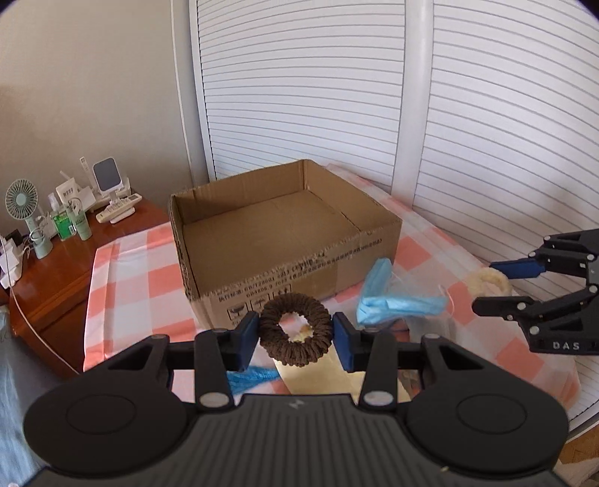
### Can you tell if point x=417, y=93 is more than 20 centimetres away from the camera?
yes

### Guess how far point x=380, y=380 is from the lens. Report lengths in cm.
6.6 centimetres

### In this picture, how far from the camera is point x=410, y=156, in cm?
46.4 centimetres

